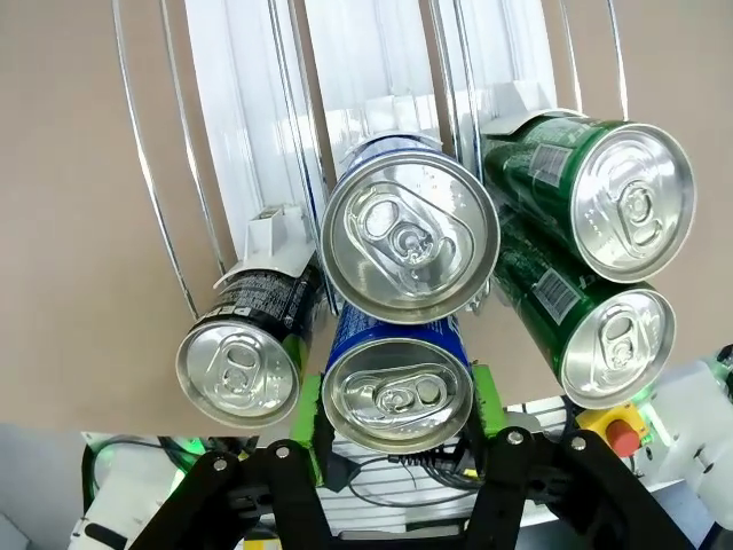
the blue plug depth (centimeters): Blue plug not visible.
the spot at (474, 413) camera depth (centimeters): 13.0
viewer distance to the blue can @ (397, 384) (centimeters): 13.0
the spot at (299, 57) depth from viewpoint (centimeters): 21.3
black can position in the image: (241, 354)
